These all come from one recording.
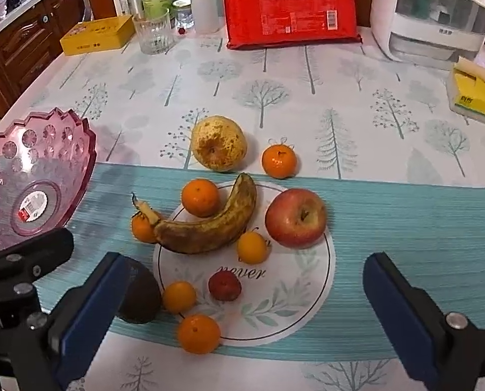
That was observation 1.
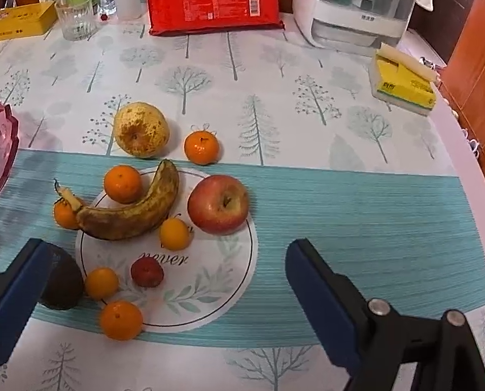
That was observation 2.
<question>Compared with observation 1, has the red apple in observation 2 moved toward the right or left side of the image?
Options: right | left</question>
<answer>left</answer>
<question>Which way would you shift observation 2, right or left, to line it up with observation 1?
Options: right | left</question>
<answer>right</answer>
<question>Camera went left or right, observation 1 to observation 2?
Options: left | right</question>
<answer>right</answer>
